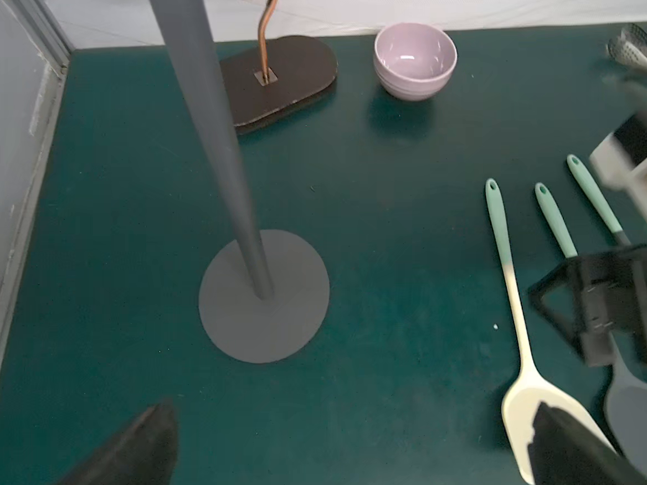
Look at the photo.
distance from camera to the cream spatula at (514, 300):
0.402 m
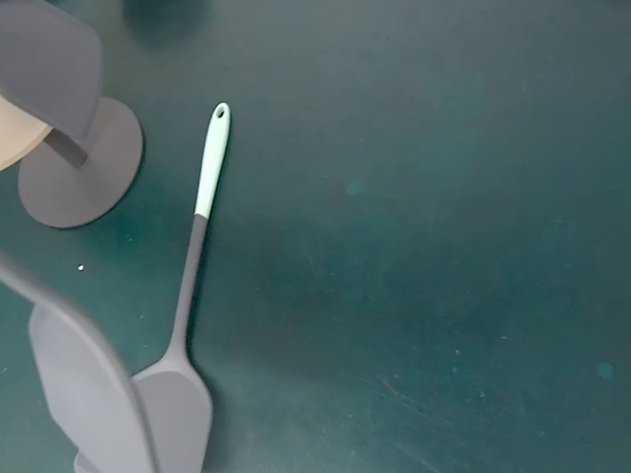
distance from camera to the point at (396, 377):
0.353 m
